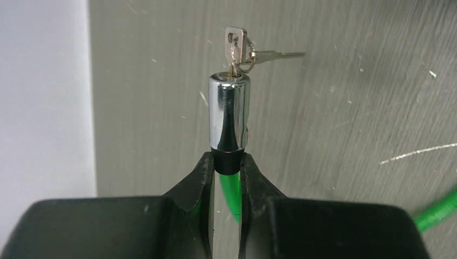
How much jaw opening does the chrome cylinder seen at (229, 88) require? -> 0.8 inches
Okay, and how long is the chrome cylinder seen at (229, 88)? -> 1.6 inches
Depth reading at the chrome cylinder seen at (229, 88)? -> 4.5 inches
